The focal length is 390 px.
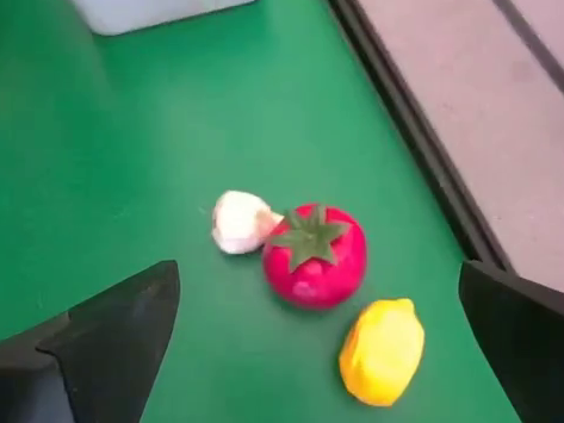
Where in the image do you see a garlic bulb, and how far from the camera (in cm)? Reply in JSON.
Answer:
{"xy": [241, 223], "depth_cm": 26.3}

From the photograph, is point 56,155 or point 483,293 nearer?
point 483,293

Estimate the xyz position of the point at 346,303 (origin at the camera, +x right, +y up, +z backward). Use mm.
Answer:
(47, -68, -285)

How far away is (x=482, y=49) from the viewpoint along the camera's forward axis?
1.245 m

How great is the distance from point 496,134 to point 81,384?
1.271m

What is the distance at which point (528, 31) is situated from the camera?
1.281 metres

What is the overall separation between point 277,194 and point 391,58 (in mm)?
162

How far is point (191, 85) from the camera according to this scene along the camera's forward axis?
0.353 meters

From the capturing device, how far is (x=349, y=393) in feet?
0.863

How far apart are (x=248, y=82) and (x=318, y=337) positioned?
0.230 m

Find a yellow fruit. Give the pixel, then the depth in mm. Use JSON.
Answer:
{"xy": [380, 352], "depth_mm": 232}

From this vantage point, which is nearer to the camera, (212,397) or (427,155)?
(212,397)

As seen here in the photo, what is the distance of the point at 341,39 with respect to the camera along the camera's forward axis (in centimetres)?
37.6

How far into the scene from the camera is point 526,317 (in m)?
0.081

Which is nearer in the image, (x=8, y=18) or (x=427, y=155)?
(x=427, y=155)

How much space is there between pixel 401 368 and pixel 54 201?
0.934 feet

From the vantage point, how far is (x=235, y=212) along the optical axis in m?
0.266

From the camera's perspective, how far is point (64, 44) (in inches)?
14.48

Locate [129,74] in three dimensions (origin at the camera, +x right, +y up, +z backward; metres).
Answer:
(-0.141, 0.127, -0.356)
